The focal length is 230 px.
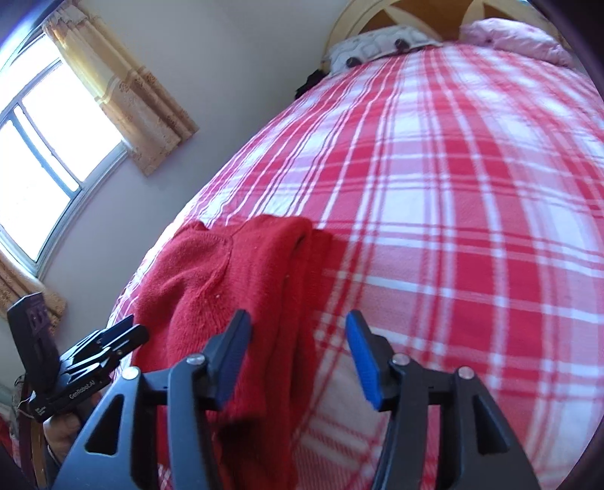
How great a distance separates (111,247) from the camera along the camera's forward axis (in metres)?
1.001

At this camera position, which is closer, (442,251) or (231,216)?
(442,251)

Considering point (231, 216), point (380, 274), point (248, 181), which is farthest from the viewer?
point (248, 181)

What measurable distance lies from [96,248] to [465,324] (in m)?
1.461

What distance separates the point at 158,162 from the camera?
41.00 inches

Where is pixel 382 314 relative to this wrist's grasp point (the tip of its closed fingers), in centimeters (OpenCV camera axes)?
(5.2, -0.2, 0.1)

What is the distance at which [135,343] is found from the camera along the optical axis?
0.535 ft

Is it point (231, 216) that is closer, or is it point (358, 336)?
point (358, 336)

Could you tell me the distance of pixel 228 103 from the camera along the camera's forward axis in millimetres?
1314

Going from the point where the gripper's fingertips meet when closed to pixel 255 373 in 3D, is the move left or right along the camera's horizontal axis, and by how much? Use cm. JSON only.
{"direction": "left", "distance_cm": 2.1}

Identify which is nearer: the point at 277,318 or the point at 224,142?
the point at 277,318

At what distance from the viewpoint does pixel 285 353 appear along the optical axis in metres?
0.121

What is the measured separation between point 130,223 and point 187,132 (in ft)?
2.019

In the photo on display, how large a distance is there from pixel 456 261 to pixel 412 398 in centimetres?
10.4

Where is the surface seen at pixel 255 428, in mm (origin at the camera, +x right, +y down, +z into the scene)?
(-19, 83, 89)

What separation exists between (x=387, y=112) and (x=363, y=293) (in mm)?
315

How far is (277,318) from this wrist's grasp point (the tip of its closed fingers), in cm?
1.2

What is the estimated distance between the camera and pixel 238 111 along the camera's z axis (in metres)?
1.386

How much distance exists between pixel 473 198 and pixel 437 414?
0.157 meters

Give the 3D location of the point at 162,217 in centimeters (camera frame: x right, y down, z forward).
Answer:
(-78.0, -23.8, 119.4)

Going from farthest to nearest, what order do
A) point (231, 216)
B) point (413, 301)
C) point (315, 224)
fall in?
point (231, 216) > point (315, 224) > point (413, 301)

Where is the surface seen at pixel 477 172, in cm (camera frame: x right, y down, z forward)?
(16.4, -7.7, 14.9)

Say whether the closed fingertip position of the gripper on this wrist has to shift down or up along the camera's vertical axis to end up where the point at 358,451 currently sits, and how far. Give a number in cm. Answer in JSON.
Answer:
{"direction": "down", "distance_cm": 6.3}

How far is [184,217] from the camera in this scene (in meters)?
0.449

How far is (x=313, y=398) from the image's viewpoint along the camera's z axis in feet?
0.385

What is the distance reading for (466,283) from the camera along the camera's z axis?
4.38 inches

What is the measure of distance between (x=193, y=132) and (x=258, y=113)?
0.612 meters
